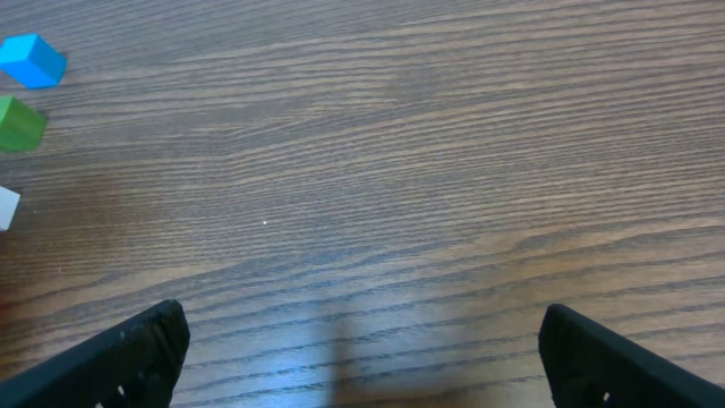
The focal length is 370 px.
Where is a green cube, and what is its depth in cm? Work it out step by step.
Pixel: (20, 120)
Opposite edges: (23, 103), (23, 150)
Apparent size = 150 - 103 = 47 px
Real size ≈ 3.2 cm
Depth = focal length * real size / apparent size = 370 * 3.2 / 47 = 25.2 cm
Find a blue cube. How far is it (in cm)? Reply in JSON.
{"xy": [31, 61], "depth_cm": 27.3}
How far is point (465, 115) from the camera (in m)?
0.226
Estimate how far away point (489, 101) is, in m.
0.228
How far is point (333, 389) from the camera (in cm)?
17.3
